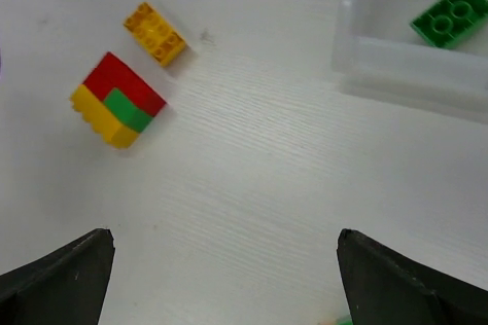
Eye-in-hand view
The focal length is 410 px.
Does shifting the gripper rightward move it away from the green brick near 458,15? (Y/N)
N

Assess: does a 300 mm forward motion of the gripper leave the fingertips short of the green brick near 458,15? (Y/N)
N

